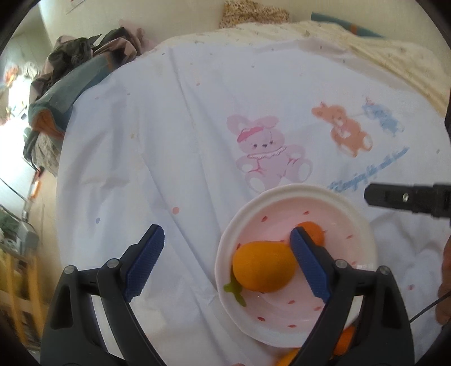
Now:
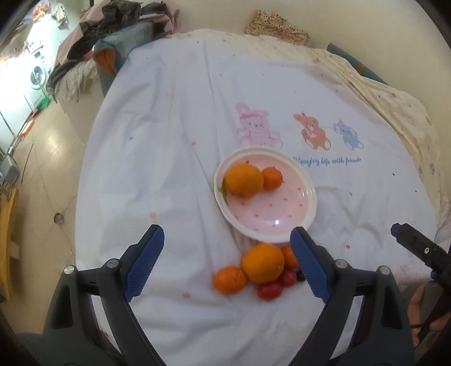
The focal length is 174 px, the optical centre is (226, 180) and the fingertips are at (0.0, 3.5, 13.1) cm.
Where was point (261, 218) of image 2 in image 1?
[299, 303]
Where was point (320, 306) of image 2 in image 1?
out of view
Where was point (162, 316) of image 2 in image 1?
out of view
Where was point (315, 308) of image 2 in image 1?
out of view
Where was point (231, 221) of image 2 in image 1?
[251, 334]
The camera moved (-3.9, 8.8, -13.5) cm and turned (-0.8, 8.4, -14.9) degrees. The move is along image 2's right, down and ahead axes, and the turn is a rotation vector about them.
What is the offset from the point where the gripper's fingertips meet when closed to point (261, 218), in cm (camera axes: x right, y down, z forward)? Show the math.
Match in image 1: (299, 303)
Lens distortion: too large to triangulate
Depth by eye ≈ 29.6 cm
Right of the camera ≈ 6.1 cm
Down from the camera ≈ 6.6 cm
Offset = (right, down, depth) - fingertips = (6.1, 6.6, 29.6) - (0.0, 3.5, 13.1) = (6.1, 3.1, 16.5) cm
Between the fingers? no
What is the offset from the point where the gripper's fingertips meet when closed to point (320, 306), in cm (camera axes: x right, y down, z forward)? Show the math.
Match in image 1: out of view, so can't triangulate
Depth by eye ≈ 19.8 cm
Right of the camera ≈ 15.5 cm
Down from the camera ≈ 20.7 cm
Offset = (right, down, depth) - fingertips = (15.5, 20.7, 19.8) - (0.0, 3.5, 13.1) = (15.5, 17.2, 6.7) cm
Between the fingers? no
